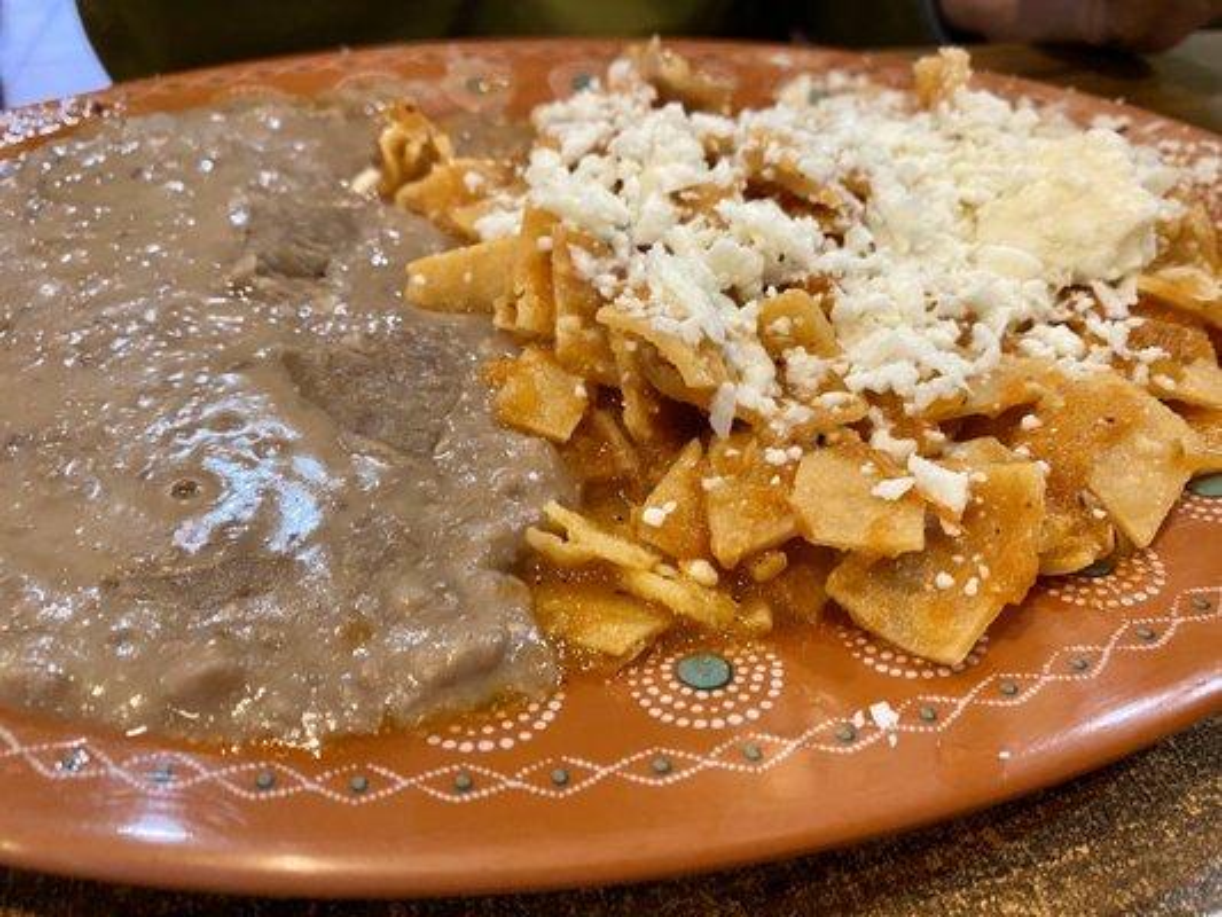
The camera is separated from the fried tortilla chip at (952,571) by 13.1in.
